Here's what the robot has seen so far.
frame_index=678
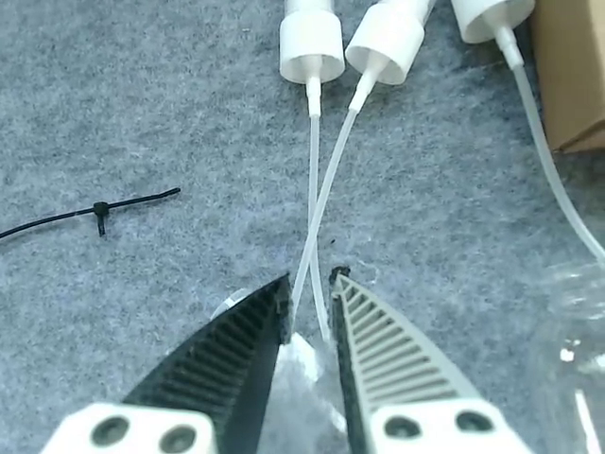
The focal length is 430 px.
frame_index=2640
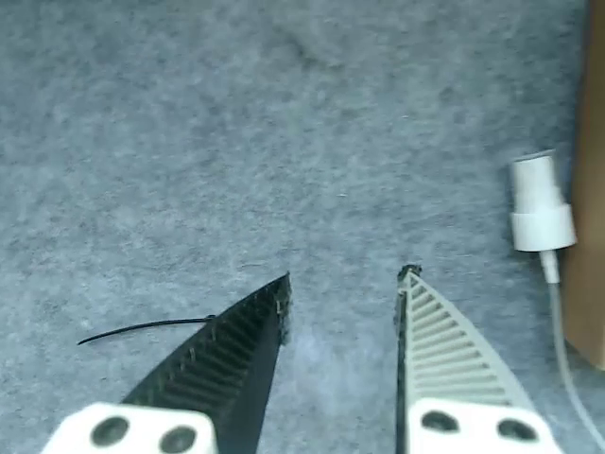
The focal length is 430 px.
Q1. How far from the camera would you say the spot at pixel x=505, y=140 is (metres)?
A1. 0.191 meters

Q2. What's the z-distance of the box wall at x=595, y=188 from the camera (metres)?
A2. 0.170 meters

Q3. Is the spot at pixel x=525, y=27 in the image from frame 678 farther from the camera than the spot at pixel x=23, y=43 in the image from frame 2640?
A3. no

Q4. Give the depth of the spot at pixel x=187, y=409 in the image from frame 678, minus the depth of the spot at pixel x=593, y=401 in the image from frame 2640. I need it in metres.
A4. -0.127 meters

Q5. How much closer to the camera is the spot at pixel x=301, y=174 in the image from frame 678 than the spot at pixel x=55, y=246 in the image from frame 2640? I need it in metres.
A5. 0.066 meters

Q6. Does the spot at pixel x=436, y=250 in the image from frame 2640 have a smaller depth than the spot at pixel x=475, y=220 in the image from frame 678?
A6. no

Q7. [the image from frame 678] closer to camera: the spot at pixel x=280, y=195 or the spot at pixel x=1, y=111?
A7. the spot at pixel x=280, y=195

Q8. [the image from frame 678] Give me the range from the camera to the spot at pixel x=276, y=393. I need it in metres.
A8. 0.158 meters

